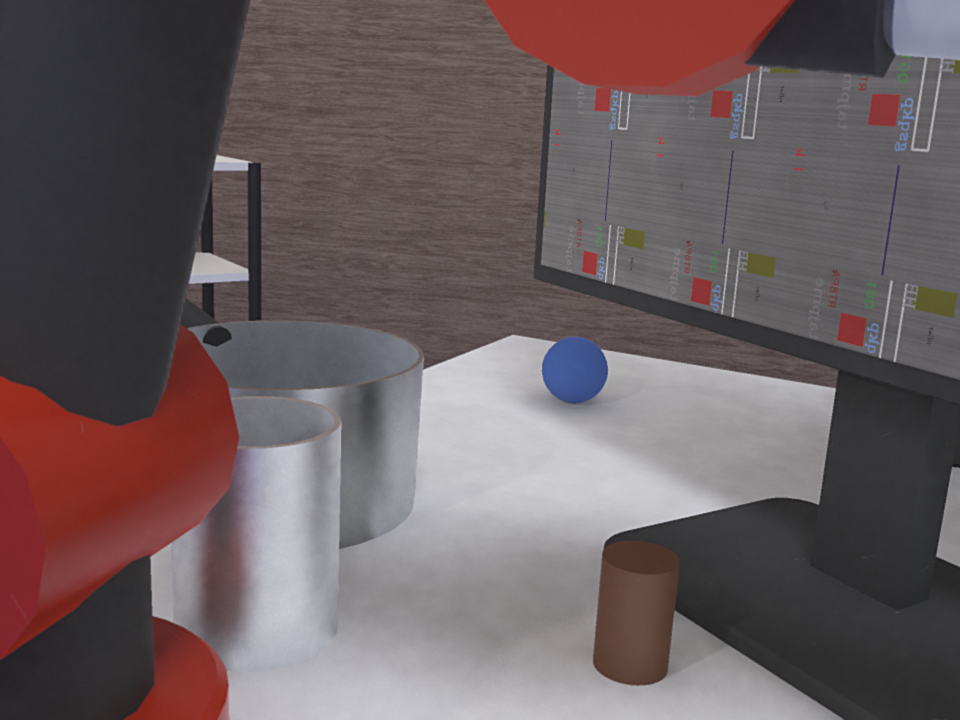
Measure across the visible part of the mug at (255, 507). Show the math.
Actual size ≈ 12.6 cm
Edge pixels: (253, 671), (257, 396)
Size in the image = √((257 - 253)² + (671 - 396)²) = 275 px
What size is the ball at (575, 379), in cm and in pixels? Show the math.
Actual size ≈ 5.5 cm
Edge pixels: (575, 337), (575, 402)
Size in the image = 402 - 337 = 65 px
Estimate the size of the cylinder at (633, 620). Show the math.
Actual size ≈ 6.2 cm
Edge pixels: (627, 684), (642, 542)
Size in the image = √((642 - 627)² + (684 - 542)²) = 143 px
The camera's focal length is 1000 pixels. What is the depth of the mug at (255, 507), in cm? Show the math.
Distance = focal length × actual size / size in the image = 1000 × 12.6 / 275 = 45.8 cm
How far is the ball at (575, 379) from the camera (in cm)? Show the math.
Distance = focal length × actual size / size in the image = 1000 × 5.5 / 65 = 84.6 cm
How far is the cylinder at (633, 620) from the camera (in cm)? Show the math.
Distance = focal length × actual size / size in the image = 1000 × 6.2 / 143 = 43.4 cm
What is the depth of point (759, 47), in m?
0.277
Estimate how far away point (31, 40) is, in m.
0.257
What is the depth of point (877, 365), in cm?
48.6
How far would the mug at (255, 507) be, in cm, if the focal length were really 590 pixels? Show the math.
Distance = focal length × actual size / size in the image = 590 × 12.6 / 275 = 27.0 cm
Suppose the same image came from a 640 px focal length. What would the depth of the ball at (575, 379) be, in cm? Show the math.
Distance = focal length × actual size / size in the image = 640 × 5.5 / 65 = 54.2 cm
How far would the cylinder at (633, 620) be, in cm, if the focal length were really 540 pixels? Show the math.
Distance = focal length × actual size / size in the image = 540 × 6.2 / 143 = 23.4 cm
